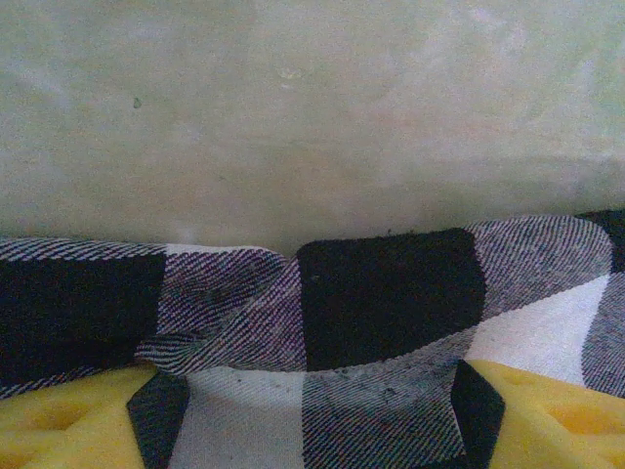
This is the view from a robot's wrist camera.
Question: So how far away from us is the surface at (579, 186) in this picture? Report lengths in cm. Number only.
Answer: 10.9

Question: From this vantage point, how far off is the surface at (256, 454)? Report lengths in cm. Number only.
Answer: 8.7

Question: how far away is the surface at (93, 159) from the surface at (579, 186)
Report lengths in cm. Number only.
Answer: 12.2

